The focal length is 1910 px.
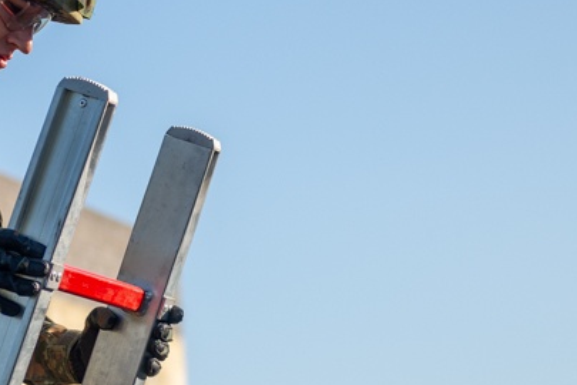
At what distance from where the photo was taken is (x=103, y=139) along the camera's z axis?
423 centimetres

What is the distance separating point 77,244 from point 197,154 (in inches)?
720

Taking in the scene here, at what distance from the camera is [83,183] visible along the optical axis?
164 inches

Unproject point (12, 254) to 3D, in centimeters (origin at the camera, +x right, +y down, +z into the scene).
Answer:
(-54, 12, 373)

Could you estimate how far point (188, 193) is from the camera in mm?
4919

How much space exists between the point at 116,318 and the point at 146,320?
0.08 metres

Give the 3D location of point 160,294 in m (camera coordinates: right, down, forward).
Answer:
(-0.32, 0.26, 4.83)

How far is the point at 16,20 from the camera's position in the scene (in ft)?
14.6

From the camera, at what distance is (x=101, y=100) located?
13.8 ft

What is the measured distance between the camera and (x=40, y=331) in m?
4.37

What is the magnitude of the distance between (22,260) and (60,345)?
3.79 ft

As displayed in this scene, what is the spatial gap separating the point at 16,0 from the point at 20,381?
2.95ft

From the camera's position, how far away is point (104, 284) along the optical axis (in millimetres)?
4611

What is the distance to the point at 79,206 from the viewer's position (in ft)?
13.7

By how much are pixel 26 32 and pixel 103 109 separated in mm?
398

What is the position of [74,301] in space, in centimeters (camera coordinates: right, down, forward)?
(-282, 144, 2507)

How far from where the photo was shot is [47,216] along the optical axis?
4.14 metres
